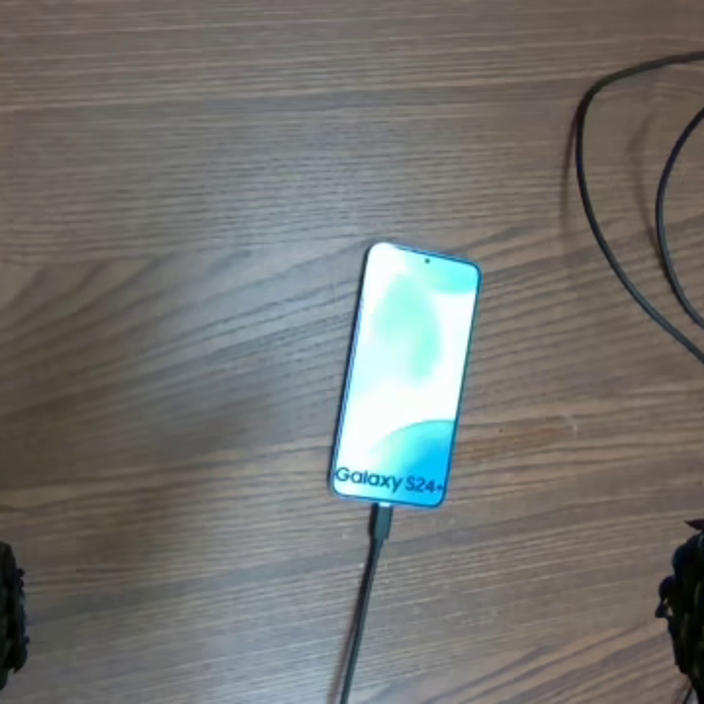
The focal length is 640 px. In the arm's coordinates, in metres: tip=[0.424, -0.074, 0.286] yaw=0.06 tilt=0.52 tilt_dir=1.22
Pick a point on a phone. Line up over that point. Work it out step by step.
Phone: at (419, 284)
Where the gripper would land: (216, 414)
Error right in the image ≈ 0.123 m
Error up in the image ≈ 0.082 m
Image right, in the arm's axes = (cos(yaw), sin(yaw)) = (cos(0.06), sin(0.06)) = (0.998, 0.060)
Image up, in the arm's axes = (-sin(yaw), cos(yaw)) = (-0.060, 0.998)
Move = error right × image right + error up × image up = 0.123 × (0.998, 0.060) + 0.082 × (-0.060, 0.998) = (0.118, 0.089) m
Goal = tip + move = (0.424, -0.074) + (0.118, 0.089) = (0.542, 0.015) m
Length of the move = √(0.118² + 0.089²) = 0.148 m
Lined up before moving (within 0.02 m)? 0.148 ≥ 0.02, so no
